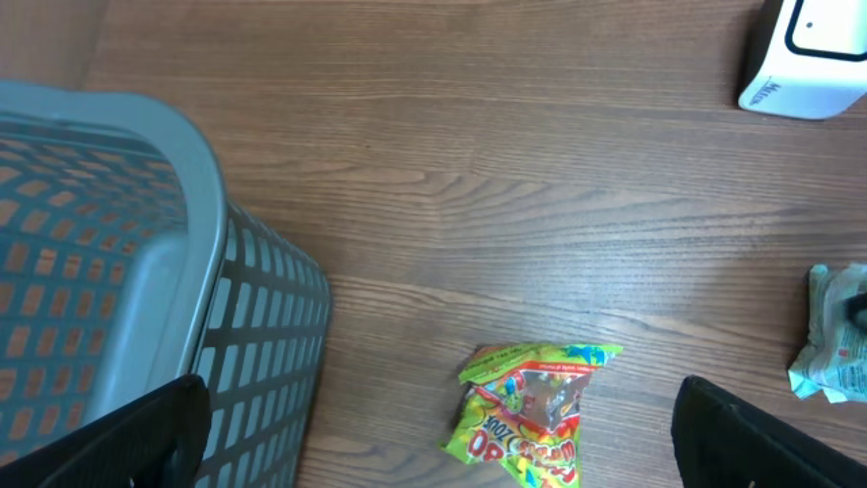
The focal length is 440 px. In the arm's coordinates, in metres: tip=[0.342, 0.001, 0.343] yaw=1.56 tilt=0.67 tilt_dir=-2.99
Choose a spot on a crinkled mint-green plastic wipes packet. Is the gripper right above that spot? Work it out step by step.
Crinkled mint-green plastic wipes packet: pixel (829, 366)
Going straight down, the gripper lands at: (477, 352)
Offset right in the image: about 0.278 m
Offset up in the image: about -0.006 m
Image right, in the arm's axes = (cos(yaw), sin(yaw)) = (cos(1.56), sin(1.56)) = (0.011, 1.000)
Image up, in the arm's axes = (-sin(yaw), cos(yaw)) = (-1.000, 0.011)
Move = offset right * image right + offset up * image up = 0.278 * (0.011, 1.000) + (-0.006) * (-1.000, 0.011) = (0.009, 0.278) m
Goal = tip + move = (0.342, 0.001) + (0.009, 0.278) = (0.351, 0.279) m
Distance to move = sqrt(0.009^2 + 0.278^2) = 0.278 m
Lined up (within 0.02 m)? 0.278 >= 0.02, so no
